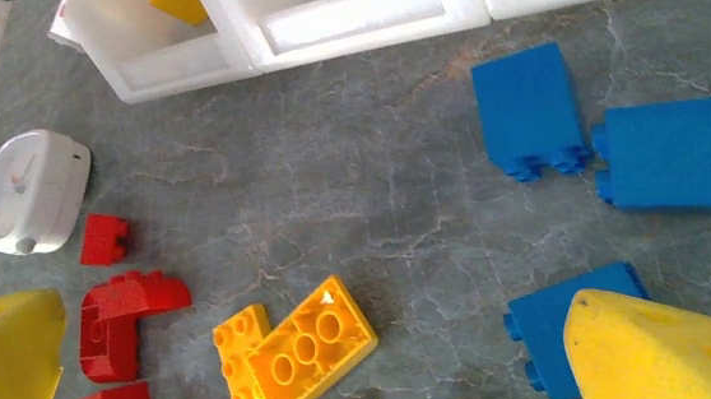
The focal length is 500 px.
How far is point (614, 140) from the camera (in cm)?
16.0
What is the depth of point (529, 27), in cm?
21.6
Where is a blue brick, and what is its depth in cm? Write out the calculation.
Location: (659, 147)
Endpoints: (654, 105), (657, 208)
Apparent span = sqrt((657 - 654)^2 + (208 - 105)^2) = 103 px
True span: about 3.2 cm
Depth = focal length * true span / apparent span = 500 * 3.2 / 103 = 15.5 cm
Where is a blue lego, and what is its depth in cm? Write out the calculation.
Location: (526, 98)
Endpoints: (512, 56), (543, 168)
Apparent span = sqrt((543 - 512)^2 + (168 - 56)^2) = 116 px
True span: about 4.2 cm
Depth = focal length * true span / apparent span = 500 * 4.2 / 116 = 18.1 cm
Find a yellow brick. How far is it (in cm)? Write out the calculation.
Location: (325, 338)
Endpoints: (285, 322), (336, 380)
Apparent span = sqrt((336 - 285)^2 + (380 - 322)^2) = 77 px
True span: about 3.4 cm
Depth = focal length * true span / apparent span = 500 * 3.4 / 77 = 22.1 cm
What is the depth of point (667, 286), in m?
0.168
